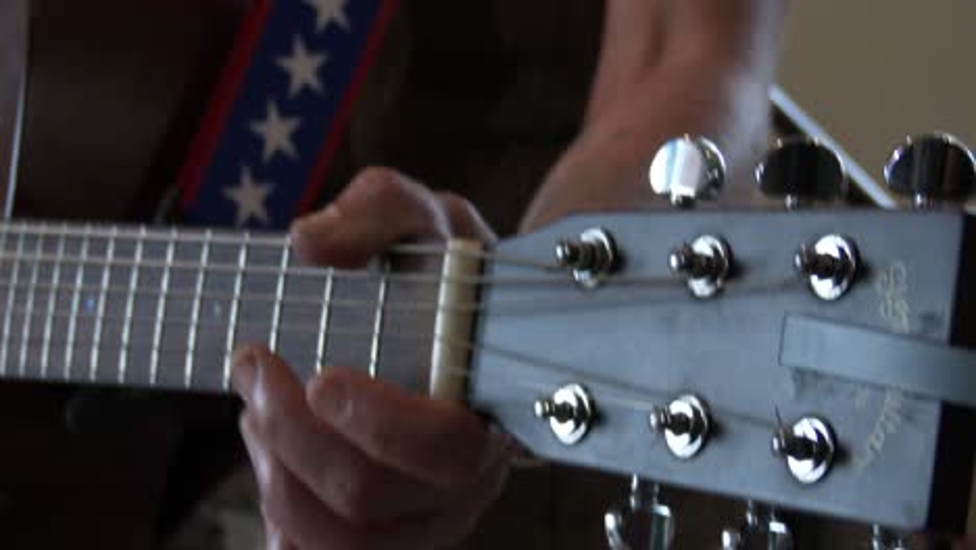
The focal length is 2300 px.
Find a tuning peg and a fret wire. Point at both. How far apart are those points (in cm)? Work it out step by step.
Tuning peg: pixel (801, 173), depth ~ 56.2 cm
Fret wire: pixel (197, 311), depth ~ 74.9 cm
Gap across the image ~ 17.5 cm
Depth gap = 74.9 - 56.2 = 18.7 cm
Total distance = sqrt(gap across the image**2 + depth gap**2) = sqrt(17.5**2 + 18.7**2) = 25.6 cm
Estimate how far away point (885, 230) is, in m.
0.54
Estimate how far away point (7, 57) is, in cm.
96.6
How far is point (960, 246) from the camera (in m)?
0.53
